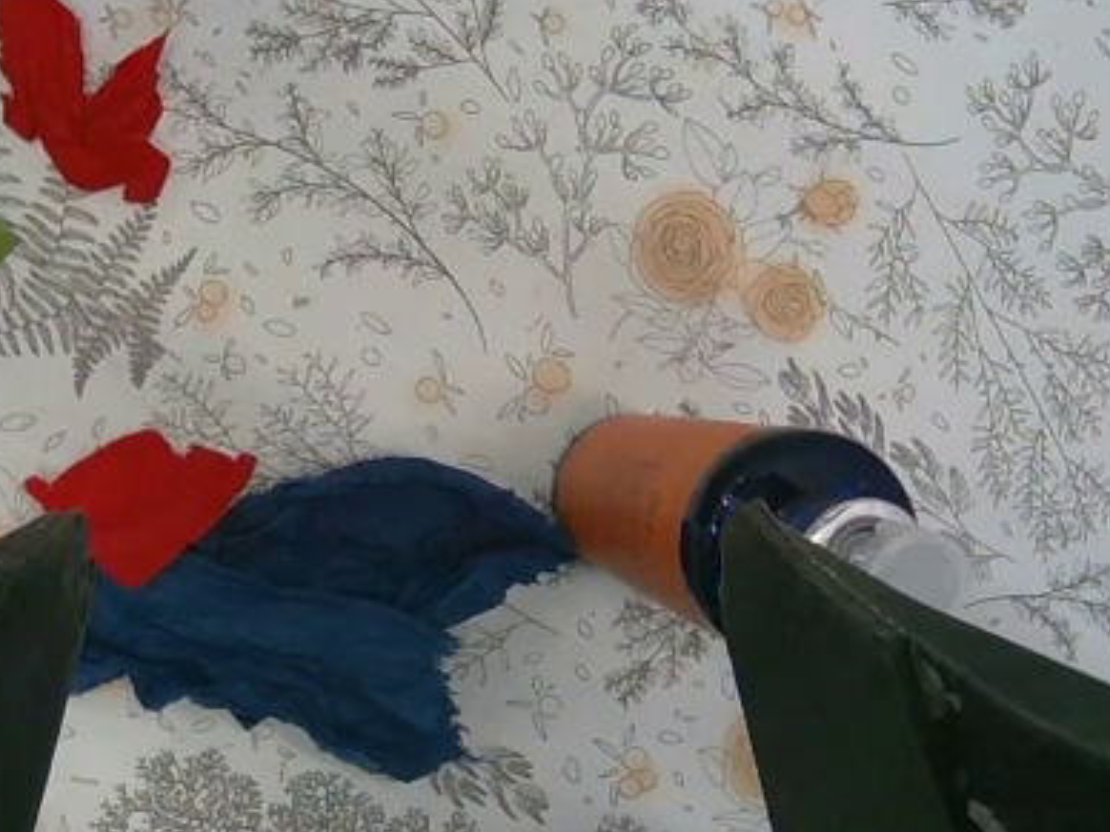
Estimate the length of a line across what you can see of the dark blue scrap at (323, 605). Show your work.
Actual size ≈ 8.6 cm
Edges: (292, 722), (362, 463)
Size in pixels = sqrt((362 - 292)^2 + (722 - 463)^2) = 268 px
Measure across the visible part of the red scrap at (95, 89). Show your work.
Actual size ≈ 4.8 cm
Edges: (6, 91), (154, 88)
Size in pixels = sqrt((154 - 6)^2 + (91 - 88)^2) = 148 px
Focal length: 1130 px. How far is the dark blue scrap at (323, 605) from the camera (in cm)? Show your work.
Distance from the camera = focal length * actual size / size in pixels = 1130 * 8.6 / 268 = 36.3 cm
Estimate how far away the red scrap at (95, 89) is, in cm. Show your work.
Distance from the camera = focal length * actual size / size in pixels = 1130 * 4.8 / 148 = 36.6 cm
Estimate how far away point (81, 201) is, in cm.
36.6
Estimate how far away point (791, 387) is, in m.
0.397
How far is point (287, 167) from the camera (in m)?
0.374
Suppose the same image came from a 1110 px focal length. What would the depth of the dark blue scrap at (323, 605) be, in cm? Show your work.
Distance from the camera = focal length * actual size / size in pixels = 1110 * 8.6 / 268 = 35.6 cm
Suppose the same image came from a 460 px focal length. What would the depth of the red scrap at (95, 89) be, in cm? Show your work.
Distance from the camera = focal length * actual size / size in pixels = 460 * 4.8 / 148 = 14.9 cm
